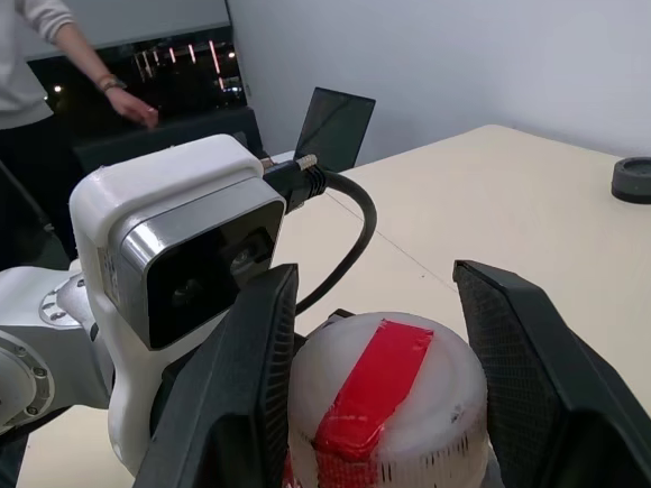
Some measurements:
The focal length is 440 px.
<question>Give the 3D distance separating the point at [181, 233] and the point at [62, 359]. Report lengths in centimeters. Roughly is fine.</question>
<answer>~13 centimeters</answer>
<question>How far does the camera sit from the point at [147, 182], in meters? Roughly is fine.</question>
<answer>~0.11 meters</answer>
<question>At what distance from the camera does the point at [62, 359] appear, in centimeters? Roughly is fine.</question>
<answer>~19 centimeters</answer>
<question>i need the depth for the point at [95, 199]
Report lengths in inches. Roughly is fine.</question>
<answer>~4 inches</answer>
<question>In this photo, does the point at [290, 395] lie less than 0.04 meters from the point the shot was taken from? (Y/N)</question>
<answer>N</answer>
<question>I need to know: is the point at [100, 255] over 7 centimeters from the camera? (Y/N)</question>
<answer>Y</answer>
